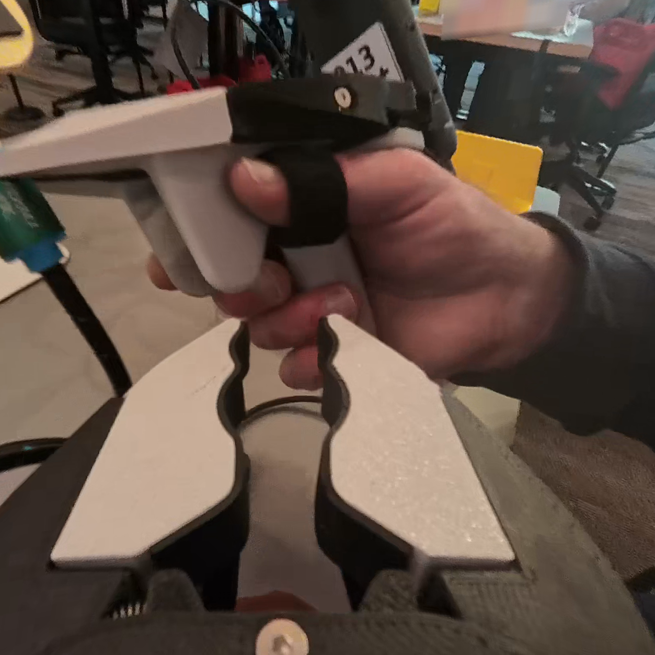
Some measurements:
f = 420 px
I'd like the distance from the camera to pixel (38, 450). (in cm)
Relative to the camera, pixel (38, 450) sits at a depth of 12.5 centimetres.
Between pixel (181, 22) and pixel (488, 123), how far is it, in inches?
The estimated distance from pixel (181, 22) to pixel (488, 123) is 93.2 inches.
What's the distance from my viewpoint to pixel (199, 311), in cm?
The z-distance from the camera to pixel (199, 311) is 36.1 centimetres.
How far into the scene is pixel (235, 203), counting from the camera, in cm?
In this image, the depth of pixel (235, 203) is roughly 13.9 centimetres.
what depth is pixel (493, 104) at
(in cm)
The depth of pixel (493, 104) is 232.5 centimetres.
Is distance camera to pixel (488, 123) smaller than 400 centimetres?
yes
